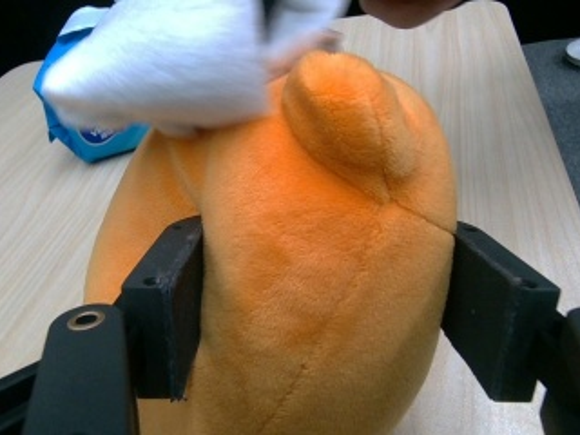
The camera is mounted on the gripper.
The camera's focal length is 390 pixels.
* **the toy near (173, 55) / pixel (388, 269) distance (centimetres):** 6.0
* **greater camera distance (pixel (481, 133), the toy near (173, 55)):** pixel (481, 133)
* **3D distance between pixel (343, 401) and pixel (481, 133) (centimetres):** 21.7
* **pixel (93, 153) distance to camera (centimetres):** 29.5
